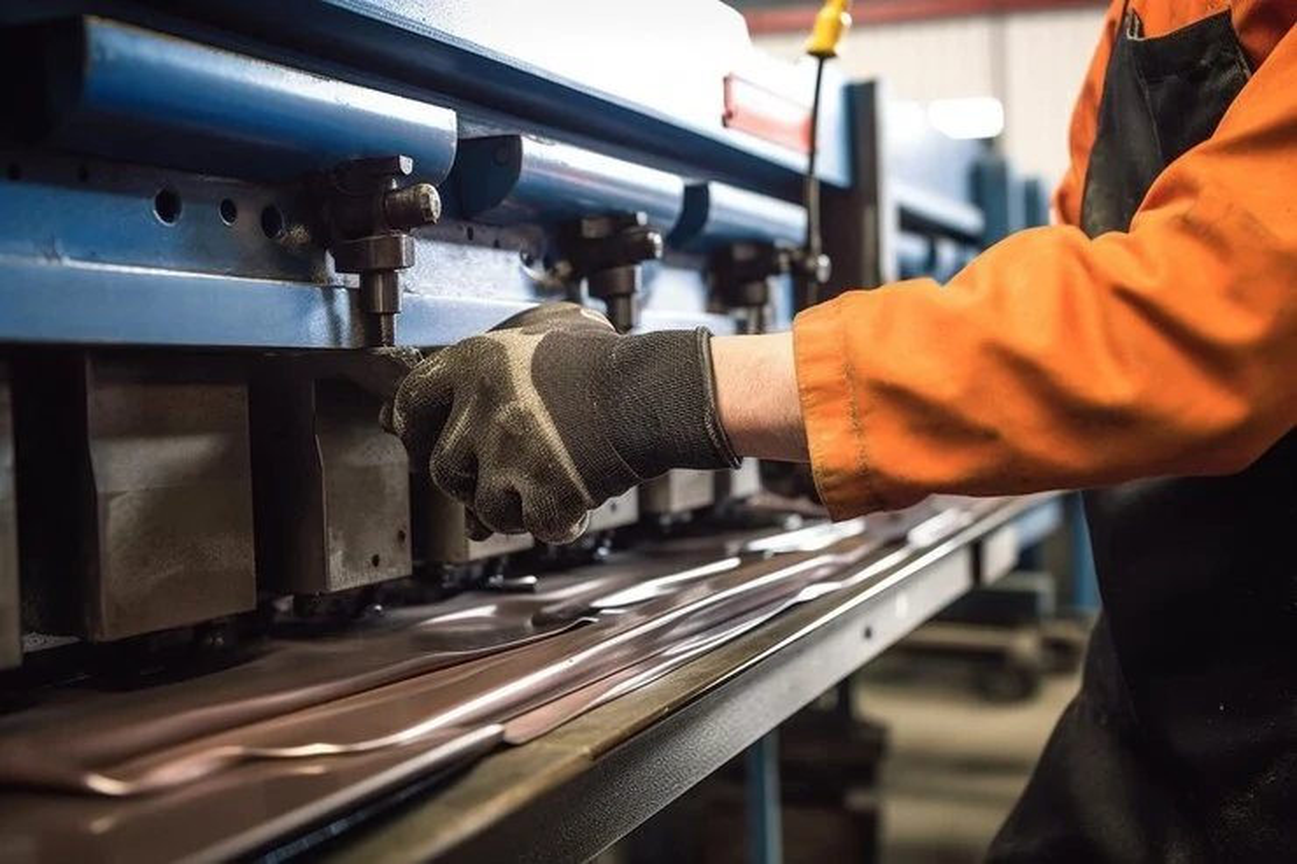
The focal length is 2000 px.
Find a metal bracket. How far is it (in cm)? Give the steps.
Location: (374, 230)
Endpoints: (367, 160), (386, 346)
Apparent span = √((386 − 367)² + (346 − 160)²) = 187 px
Physical span ≈ 10.7 cm
Depth = focal length × physical span ÷ apparent span = 2000 × 10.7 ÷ 187 = 114.4 cm
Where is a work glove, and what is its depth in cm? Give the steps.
Location: (559, 419)
Endpoints: (402, 437), (714, 398)
Apparent span = √((714 − 402)² + (437 − 398)²) = 314 px
Physical span ≈ 17.3 cm
Depth = focal length × physical span ÷ apparent span = 2000 × 17.3 ÷ 314 = 110.2 cm
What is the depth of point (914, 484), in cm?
106.2
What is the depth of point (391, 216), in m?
1.136
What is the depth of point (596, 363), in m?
1.112
